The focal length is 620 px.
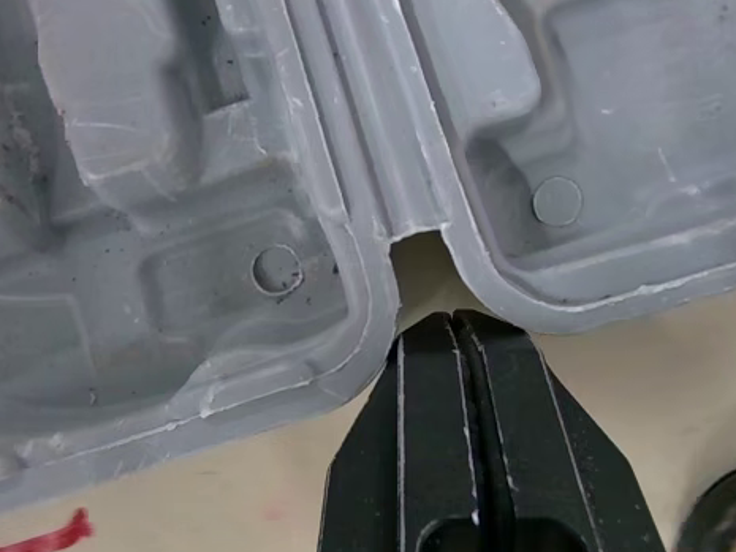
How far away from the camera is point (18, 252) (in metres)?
0.118

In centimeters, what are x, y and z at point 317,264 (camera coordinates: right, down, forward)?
(-0.9, -0.2, 11.5)

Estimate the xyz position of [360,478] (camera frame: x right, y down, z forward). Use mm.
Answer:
(-1, 20, 62)

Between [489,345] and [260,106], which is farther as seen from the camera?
[260,106]

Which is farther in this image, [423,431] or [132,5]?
[132,5]

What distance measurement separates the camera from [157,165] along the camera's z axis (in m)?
0.103

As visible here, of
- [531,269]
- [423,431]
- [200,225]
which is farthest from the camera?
[200,225]

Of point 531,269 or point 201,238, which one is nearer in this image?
point 531,269

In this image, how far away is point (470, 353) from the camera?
8.1cm

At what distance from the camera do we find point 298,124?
0.293 ft

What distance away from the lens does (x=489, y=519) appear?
0.060 meters

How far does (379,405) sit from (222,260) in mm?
55

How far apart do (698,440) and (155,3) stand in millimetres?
124

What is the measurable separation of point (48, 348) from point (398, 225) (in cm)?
7.7

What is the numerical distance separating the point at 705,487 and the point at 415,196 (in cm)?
8.3

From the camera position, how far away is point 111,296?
4.72 inches

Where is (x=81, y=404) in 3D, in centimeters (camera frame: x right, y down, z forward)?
(-5.4, 2.4, 11.7)

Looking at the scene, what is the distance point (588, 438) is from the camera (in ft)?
0.211

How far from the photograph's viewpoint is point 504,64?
3.56 inches

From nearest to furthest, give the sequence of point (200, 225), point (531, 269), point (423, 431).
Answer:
point (423, 431), point (531, 269), point (200, 225)

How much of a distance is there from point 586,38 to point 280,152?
0.055m

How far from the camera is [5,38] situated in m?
0.121
